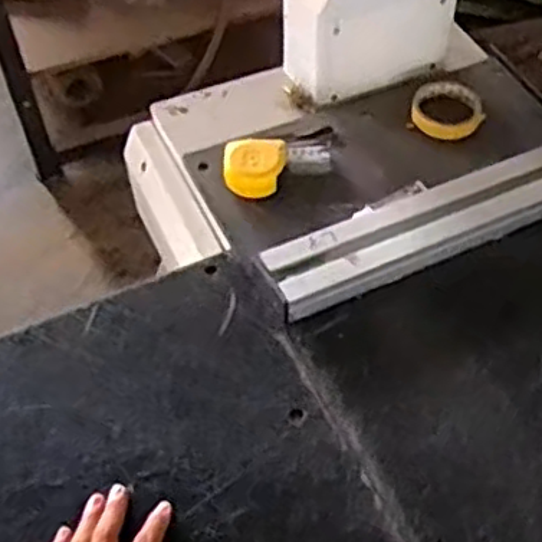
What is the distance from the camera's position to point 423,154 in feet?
3.157

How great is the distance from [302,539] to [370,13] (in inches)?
23.10

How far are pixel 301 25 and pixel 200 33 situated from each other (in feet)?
3.652

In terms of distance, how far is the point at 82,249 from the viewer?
71.26 inches

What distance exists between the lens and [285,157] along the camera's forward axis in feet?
2.986

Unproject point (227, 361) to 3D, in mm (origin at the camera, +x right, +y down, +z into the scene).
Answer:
(-38, 87, 782)

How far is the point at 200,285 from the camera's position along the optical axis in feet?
2.755

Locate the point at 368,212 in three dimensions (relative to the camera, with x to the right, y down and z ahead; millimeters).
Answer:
(108, -63, 859)

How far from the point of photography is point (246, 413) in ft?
2.441

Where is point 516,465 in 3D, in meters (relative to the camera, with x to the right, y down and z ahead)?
(0.224, 0.176, 0.707)

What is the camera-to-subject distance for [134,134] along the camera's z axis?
41.27 inches

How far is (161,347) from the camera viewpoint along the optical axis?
79.6cm

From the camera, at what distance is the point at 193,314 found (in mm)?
818

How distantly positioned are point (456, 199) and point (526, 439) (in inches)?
11.08

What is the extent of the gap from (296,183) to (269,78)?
0.184 metres

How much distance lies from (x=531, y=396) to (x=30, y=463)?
459mm

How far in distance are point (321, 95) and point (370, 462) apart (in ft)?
1.597

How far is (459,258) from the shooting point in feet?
2.775
